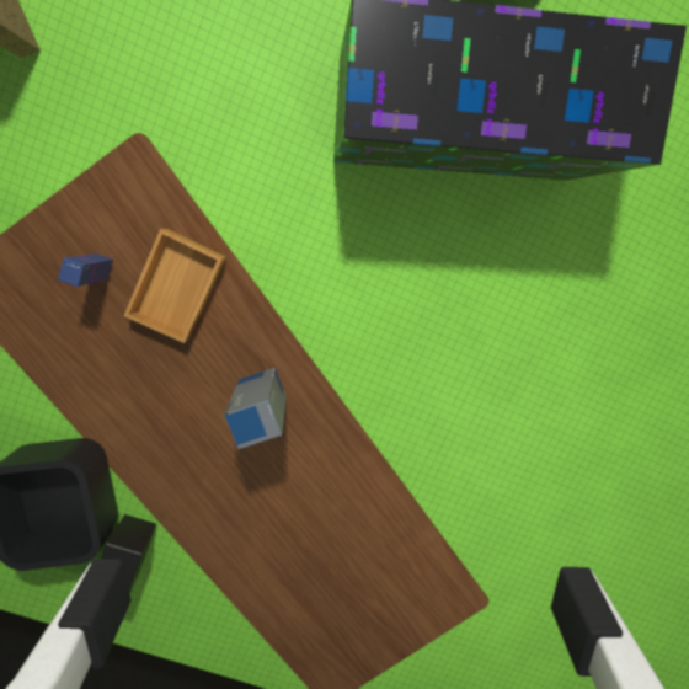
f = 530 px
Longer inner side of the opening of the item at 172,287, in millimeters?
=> 79 millimeters.
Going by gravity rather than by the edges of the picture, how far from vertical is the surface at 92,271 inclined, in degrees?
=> 0 deg.
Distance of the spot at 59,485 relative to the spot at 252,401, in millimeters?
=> 244 millimeters.
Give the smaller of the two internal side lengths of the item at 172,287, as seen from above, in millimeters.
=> 51 millimeters.
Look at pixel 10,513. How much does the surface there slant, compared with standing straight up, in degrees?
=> 0 deg.
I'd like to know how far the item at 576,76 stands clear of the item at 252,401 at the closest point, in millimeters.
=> 199 millimeters.
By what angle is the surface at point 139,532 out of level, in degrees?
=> 90 deg.
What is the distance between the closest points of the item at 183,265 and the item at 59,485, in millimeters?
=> 135 millimeters.
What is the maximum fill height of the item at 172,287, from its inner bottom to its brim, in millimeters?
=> 20 millimeters.
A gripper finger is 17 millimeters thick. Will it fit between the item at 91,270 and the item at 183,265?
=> Yes.
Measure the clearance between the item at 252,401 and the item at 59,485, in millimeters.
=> 150 millimeters.
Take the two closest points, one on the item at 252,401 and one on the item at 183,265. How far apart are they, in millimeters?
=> 62 millimeters.
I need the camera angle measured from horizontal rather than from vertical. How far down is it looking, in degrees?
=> 77 deg.
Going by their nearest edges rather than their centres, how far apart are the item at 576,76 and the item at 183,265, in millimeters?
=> 131 millimeters.
